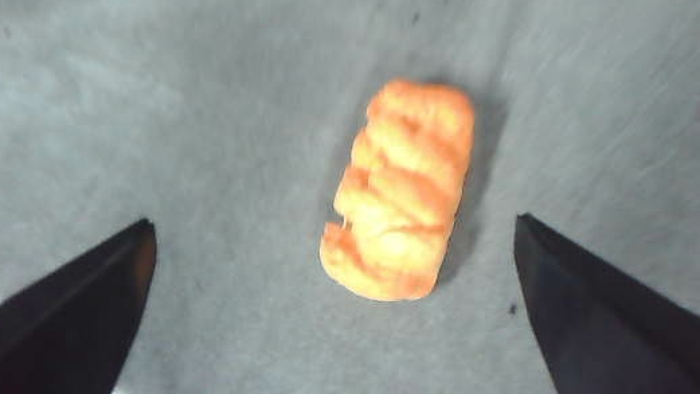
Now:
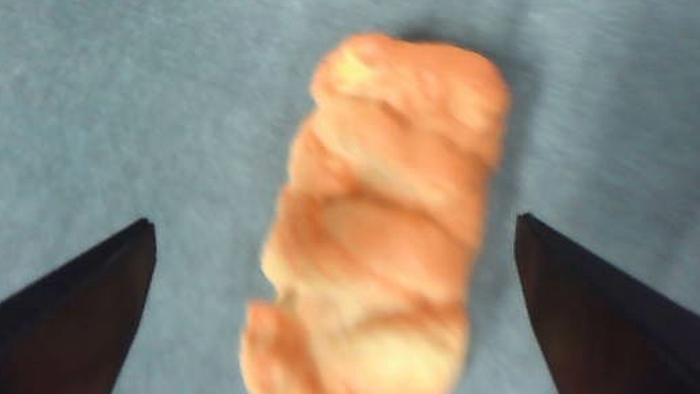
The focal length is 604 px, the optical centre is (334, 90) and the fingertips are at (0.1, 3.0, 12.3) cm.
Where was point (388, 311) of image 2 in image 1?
[399, 225]
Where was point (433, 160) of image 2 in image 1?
[428, 148]
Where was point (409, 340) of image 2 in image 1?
[409, 240]
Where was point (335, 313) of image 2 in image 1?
[371, 226]
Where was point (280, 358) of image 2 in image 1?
[340, 248]
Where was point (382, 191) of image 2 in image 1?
[400, 164]
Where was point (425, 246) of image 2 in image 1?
[420, 193]
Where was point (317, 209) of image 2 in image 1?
[365, 175]
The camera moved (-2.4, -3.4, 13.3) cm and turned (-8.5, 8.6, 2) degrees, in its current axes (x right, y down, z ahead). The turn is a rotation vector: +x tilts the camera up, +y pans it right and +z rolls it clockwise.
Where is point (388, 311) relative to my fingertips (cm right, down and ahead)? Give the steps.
Match in image 1: (399, 225)
Lens distortion: small
With the camera's turn undone = (399, 225) rotated by (8.5, -8.6, -2) degrees = (311, 132)
Shift in y = 132 - 311 = -179 px
Pixels from centre = 132 - 90 = 42 px
Depth = (focal length * move down - pixels from centre * move ahead) / shift = (604 * (-3.4) - 42 * 13.3) / (-179) = (-2053.6 - 558.6) / (-179) = -2612.2 / (-179) = 14.6 cm
Right of the camera = (x - centre x) * depth / focal length = (388 - 334) * 14.6 / 604 = 1.3 cm
Down from the camera = (y - centre y) * depth / focal length = (311 - 90) * 14.6 / 604 = 5.3 cm
From the fingertips = (right, down, depth) - fingertips = (1.3, 5.3, 14.6) - (0.1, 3.0, 12.3) = (1.2, 2.3, 2.3) cm
Between the fingers? no
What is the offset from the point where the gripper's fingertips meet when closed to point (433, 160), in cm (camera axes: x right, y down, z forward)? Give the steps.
Match in image 1: (428, 148)
Lens distortion: small
With the camera's turn undone = (428, 148) rotated by (8.5, -8.6, -2) degrees = (337, 56)
Shift in y = 56 - 160 = -104 px
Pixels from centre = 56 - 90 = -34 px
Depth = (focal length * move down - pixels from centre * move ahead) / shift = (604 * (-3.4) - (-34) * 13.3) / (-104) = (-2053.6 - (-452.2)) / (-104) = -1601.4 / (-104) = 15.4 cm
Right of the camera = (x - centre x) * depth / focal length = (433 - 334) * 15.4 / 604 = 2.5 cm
Down from the camera = (y - centre y) * depth / focal length = (160 - 90) * 15.4 / 604 = 1.8 cm
From the fingertips = (right, down, depth) - fingertips = (2.5, 1.8, 15.4) - (0.1, 3.0, 12.3) = (2.4, -1.2, 3.1) cm
Between the fingers? no
